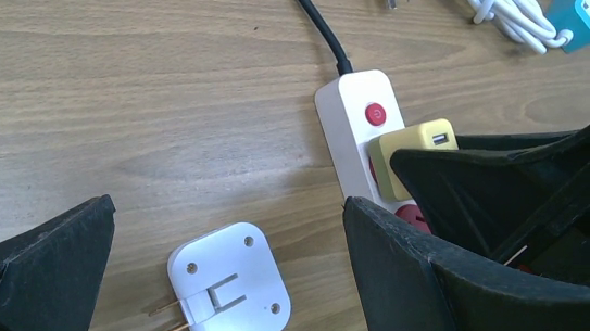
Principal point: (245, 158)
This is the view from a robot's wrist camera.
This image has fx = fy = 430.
(1) With x right, y down, z forward as the camera axes, give the position of the white adapter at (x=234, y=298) relative to the gripper's fingertips in mm.
Solution: (0, 59, 77)
